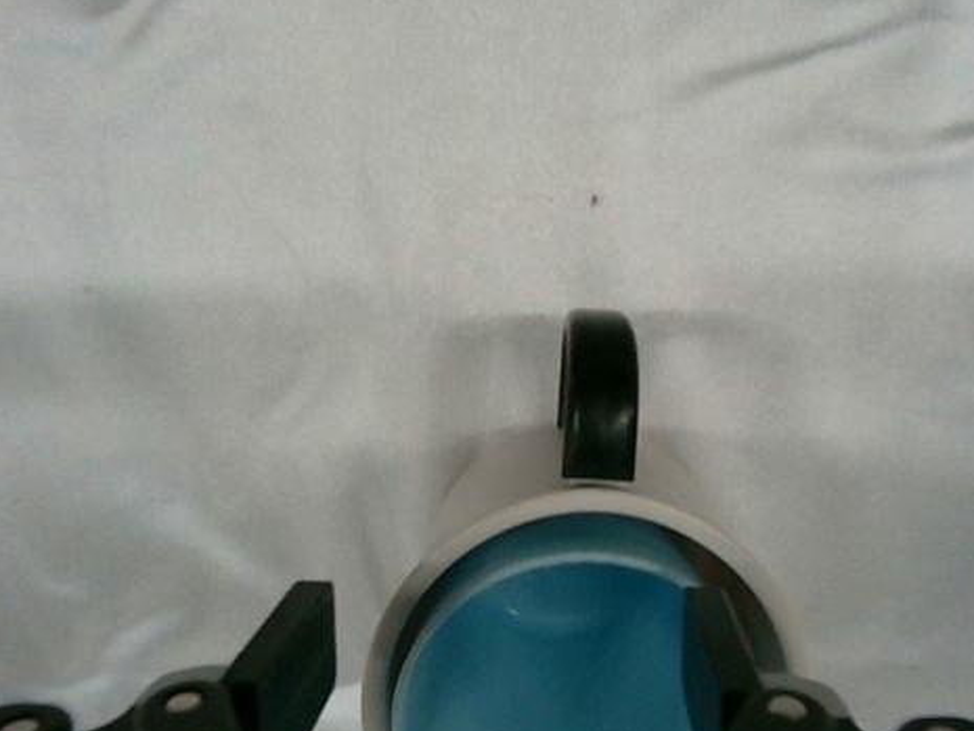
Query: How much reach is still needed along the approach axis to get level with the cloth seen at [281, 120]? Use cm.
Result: 8.2 cm.
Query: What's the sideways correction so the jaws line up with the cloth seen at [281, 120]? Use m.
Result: Left: 0.071 m.
